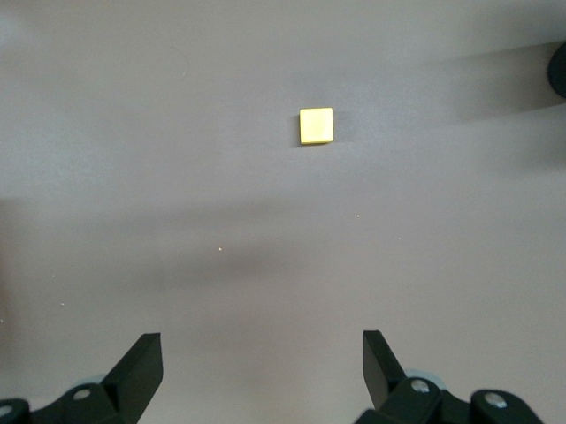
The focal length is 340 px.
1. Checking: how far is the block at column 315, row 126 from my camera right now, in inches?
20.1 in, roughly.
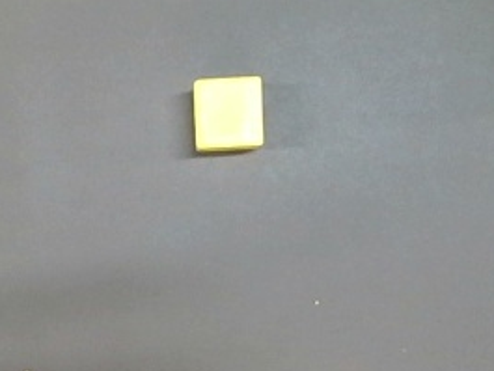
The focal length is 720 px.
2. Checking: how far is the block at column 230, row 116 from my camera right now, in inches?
20.3 in, roughly.
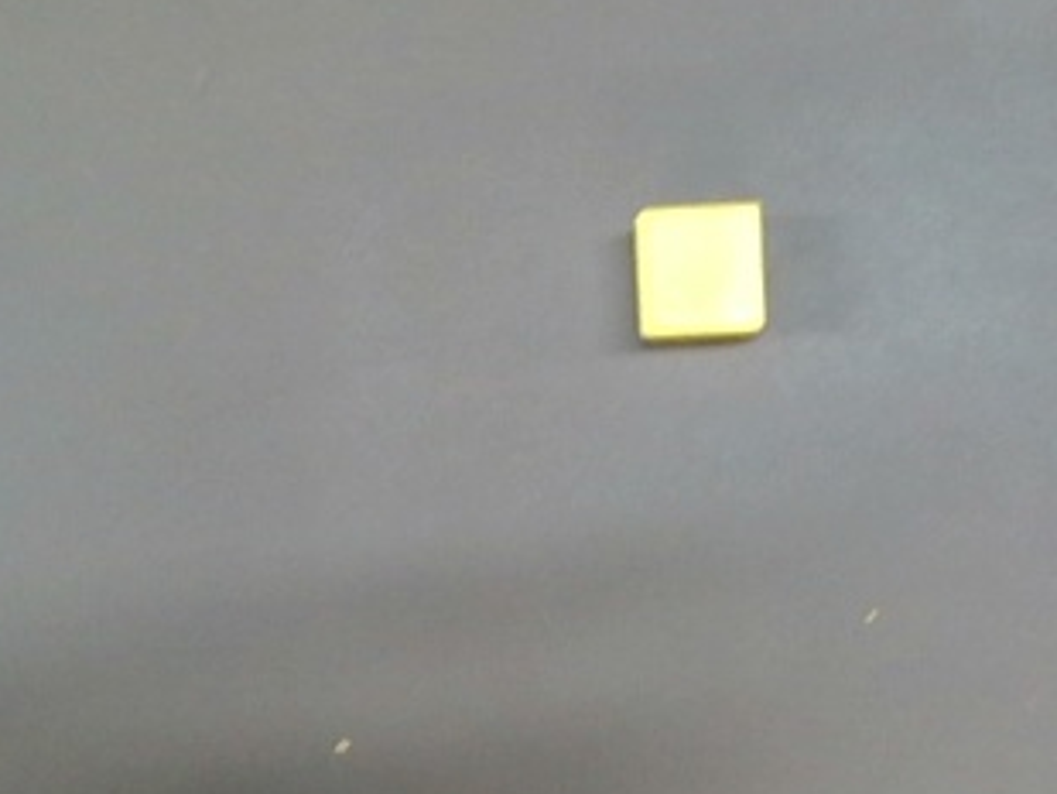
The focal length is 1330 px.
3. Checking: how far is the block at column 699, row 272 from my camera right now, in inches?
20.4 in, roughly.
